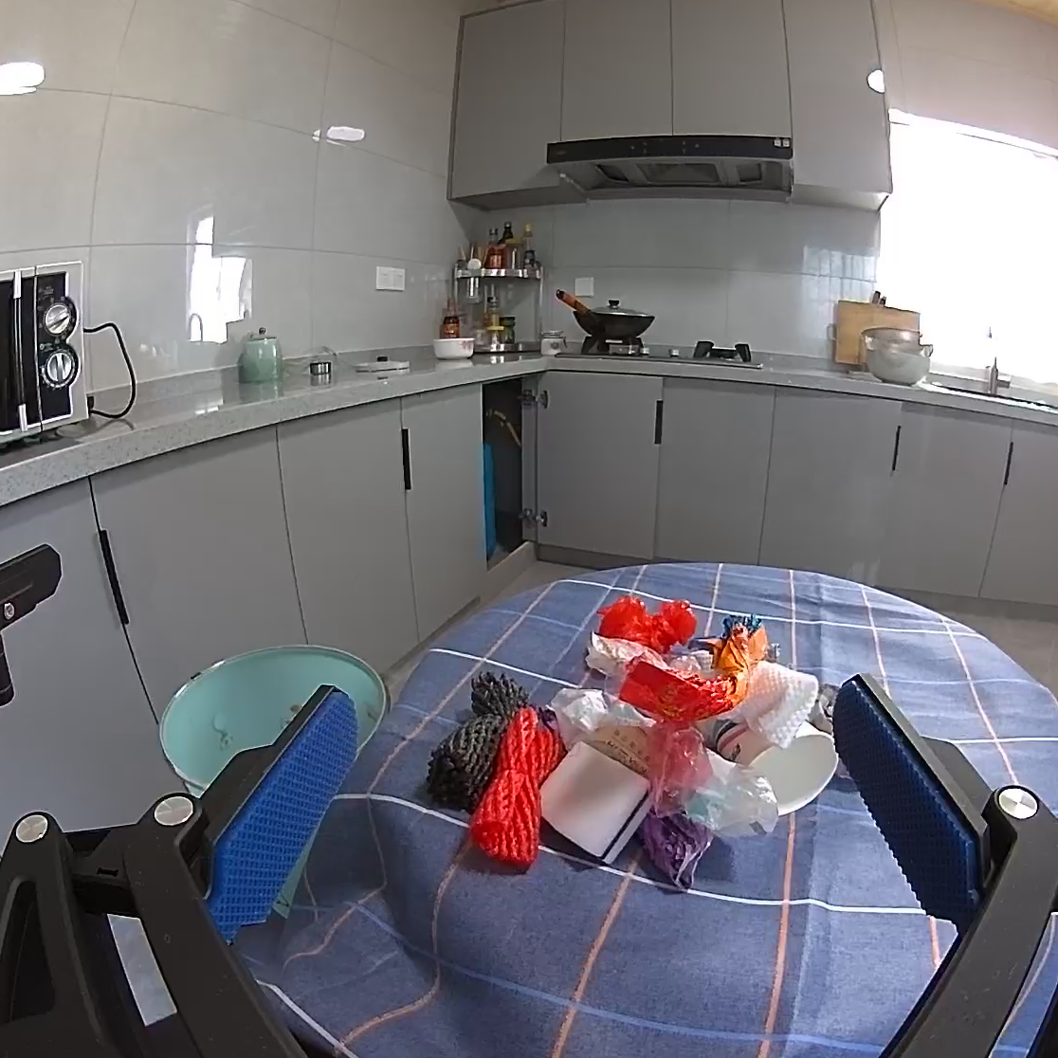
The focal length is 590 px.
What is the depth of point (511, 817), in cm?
30.5
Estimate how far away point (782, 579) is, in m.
0.70
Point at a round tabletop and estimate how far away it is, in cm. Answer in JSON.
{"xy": [929, 658], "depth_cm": 51.3}
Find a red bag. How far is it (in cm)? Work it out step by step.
Pixel: (649, 625)
Opposite edges: (600, 620), (695, 630)
Size in pixels = sqrt((695 - 600)^2 + (630 - 620)^2) = 96 px
True size ≈ 9.0 cm
Distance from the camera = focal length * true size / size in pixels = 590 * 9.0 / 96 = 55.3 cm
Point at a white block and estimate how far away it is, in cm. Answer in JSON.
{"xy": [597, 795], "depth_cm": 31.1}
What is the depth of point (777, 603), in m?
0.64
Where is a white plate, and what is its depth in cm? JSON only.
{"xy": [806, 767], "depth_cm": 34.1}
